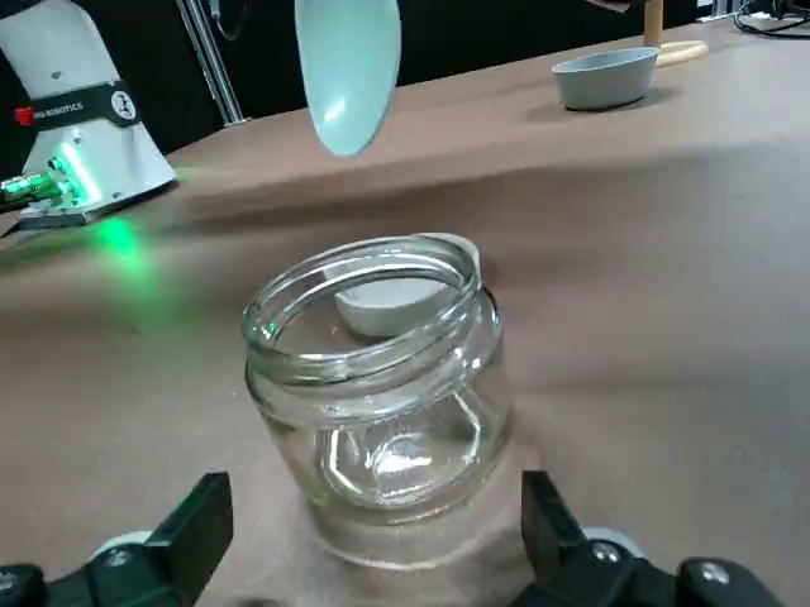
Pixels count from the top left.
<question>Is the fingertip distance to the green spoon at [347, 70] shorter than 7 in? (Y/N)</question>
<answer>N.</answer>
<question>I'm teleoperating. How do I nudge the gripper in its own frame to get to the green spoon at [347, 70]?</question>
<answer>Left by 1.4 in; up by 8.0 in; forward by 9.1 in.</answer>
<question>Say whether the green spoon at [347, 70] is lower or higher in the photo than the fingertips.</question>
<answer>Higher.</answer>
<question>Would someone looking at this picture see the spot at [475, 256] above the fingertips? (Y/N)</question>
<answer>Y.</answer>
